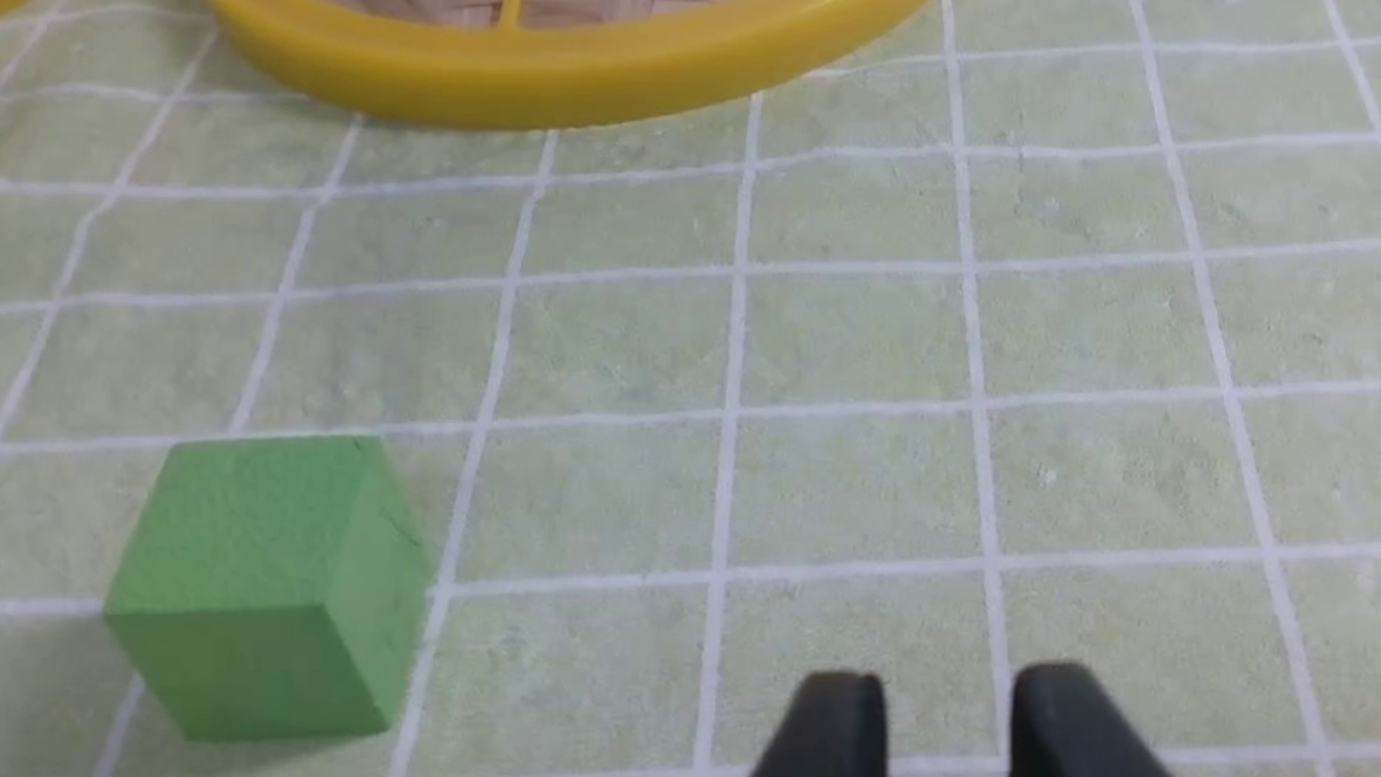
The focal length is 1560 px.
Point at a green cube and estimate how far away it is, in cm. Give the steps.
Pixel: (273, 574)
Edge pixels: (107, 596), (427, 581)
Apparent span = √((427 - 107)² + (596 - 581)²) = 320 px
Actual span ≈ 5.2 cm
Depth = focal length · actual span / apparent span = 1560 · 5.2 / 320 = 25.4 cm
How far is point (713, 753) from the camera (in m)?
0.253
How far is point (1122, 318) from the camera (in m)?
0.324
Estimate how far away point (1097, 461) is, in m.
0.296
